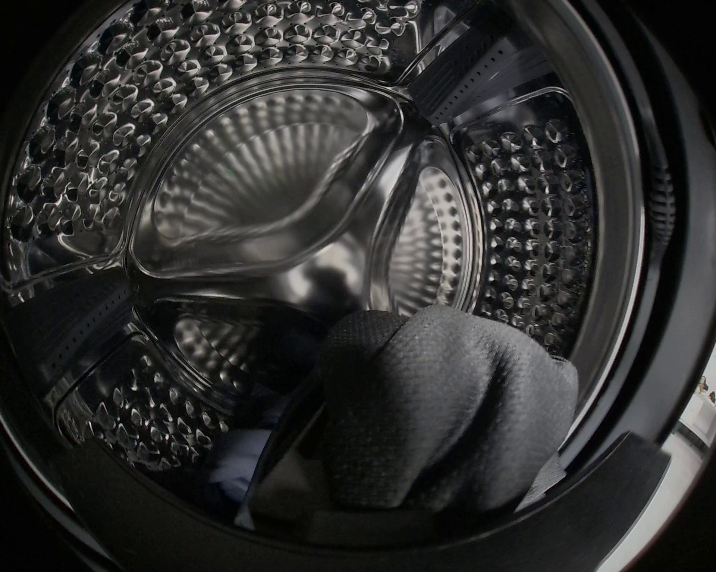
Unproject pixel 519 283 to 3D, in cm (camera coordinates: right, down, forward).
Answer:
(21.6, -0.2, 21.3)

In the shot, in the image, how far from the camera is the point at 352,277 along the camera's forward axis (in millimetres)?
196

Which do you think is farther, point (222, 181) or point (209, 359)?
point (209, 359)

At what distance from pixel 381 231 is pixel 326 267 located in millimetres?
72

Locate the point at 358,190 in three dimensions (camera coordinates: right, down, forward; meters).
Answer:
(0.001, -0.099, 0.191)

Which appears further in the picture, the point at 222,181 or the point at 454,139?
the point at 454,139

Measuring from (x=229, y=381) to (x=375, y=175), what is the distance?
33.9cm

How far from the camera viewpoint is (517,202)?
7.42 inches

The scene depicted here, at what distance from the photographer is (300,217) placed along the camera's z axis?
178mm

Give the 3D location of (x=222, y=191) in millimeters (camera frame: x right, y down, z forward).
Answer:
(-146, -102, 172)

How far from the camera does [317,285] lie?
0.187 m

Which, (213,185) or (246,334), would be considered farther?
(246,334)

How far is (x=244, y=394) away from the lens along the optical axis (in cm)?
24.5

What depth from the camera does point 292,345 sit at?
0.233 m

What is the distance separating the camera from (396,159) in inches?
8.04

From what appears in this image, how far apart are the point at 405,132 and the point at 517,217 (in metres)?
0.179

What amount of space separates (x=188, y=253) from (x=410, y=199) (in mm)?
268

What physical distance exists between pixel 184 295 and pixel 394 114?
33.7cm

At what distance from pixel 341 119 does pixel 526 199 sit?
9.61 inches

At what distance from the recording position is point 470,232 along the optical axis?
0.873 ft

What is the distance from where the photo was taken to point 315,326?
205 millimetres
